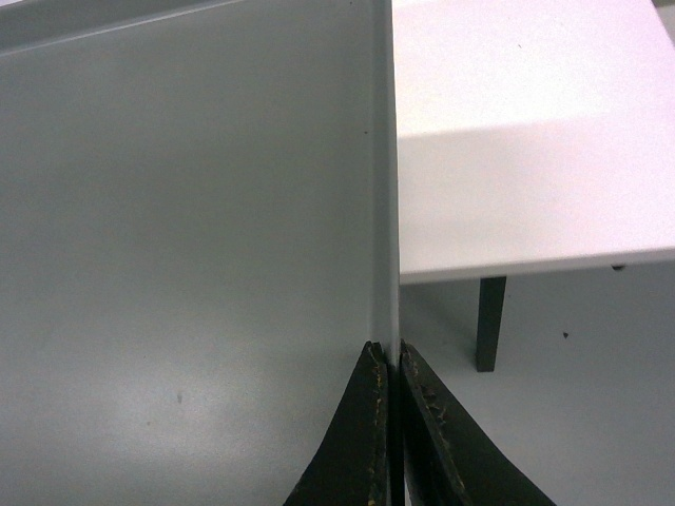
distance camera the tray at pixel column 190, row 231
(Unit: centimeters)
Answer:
14.2
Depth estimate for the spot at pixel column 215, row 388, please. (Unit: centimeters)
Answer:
11.5
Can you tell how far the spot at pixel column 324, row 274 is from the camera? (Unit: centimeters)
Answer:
12.3
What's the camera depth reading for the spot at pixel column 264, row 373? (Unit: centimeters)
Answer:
11.4
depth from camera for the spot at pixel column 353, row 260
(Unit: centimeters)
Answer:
12.3
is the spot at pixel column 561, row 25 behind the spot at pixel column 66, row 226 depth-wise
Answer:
Yes.
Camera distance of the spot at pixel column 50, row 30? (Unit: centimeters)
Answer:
21.4
